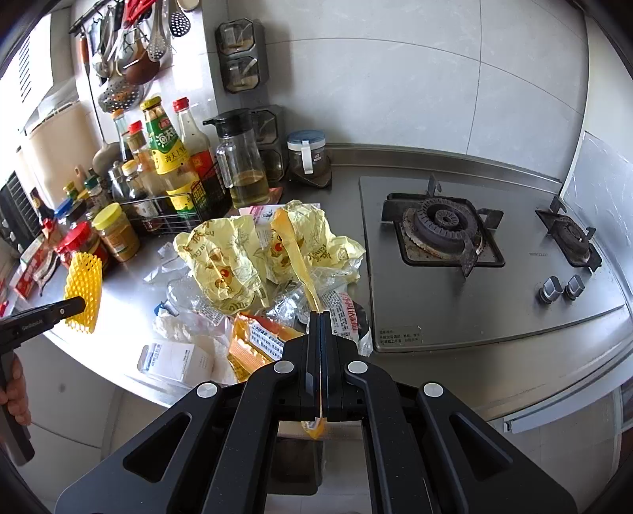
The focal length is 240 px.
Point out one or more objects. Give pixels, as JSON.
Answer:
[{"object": "orange packet", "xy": [295, 253]}]

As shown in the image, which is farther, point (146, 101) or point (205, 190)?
point (205, 190)

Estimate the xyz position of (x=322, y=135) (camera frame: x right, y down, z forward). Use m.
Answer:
(0.015, -0.270, 0.479)

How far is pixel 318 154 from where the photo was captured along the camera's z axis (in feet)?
1.605

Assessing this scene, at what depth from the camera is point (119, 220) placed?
1.169 feet

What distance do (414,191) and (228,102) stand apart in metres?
0.448

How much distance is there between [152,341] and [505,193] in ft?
2.594

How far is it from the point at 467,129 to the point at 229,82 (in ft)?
1.922

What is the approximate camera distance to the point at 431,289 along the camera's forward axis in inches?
11.92

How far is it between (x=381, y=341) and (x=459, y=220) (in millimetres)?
268

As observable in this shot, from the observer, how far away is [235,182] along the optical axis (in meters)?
0.405

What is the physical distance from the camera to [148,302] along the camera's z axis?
12.79 inches

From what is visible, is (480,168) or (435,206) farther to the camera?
(480,168)

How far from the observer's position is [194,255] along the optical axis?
277 mm

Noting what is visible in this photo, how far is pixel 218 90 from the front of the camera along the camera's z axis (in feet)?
1.241

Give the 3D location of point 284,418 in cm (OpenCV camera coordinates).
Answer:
(-1.0, 5.1, 6.6)

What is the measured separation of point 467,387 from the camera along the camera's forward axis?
21.3cm

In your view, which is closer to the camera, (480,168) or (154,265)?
(154,265)
